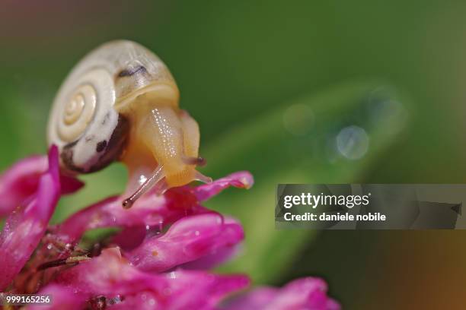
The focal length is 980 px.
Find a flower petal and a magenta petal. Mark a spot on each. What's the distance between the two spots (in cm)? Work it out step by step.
Flower petal: pixel (148, 208), depth ≈ 5.1 cm
Magenta petal: pixel (149, 284), depth ≈ 4.5 cm
Gap across the image ≈ 0.3 cm
Depth gap = 5.1 − 4.5 = 0.6 cm
Total distance = √(gap across the image² + depth gap²) = √(0.3² + 0.6²) = 0.7 cm
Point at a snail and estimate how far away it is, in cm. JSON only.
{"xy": [125, 121], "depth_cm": 5.2}
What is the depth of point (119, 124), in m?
0.052
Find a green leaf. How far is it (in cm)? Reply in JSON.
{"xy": [300, 161], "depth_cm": 6.8}
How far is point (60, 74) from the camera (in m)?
0.080
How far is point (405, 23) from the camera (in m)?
0.078
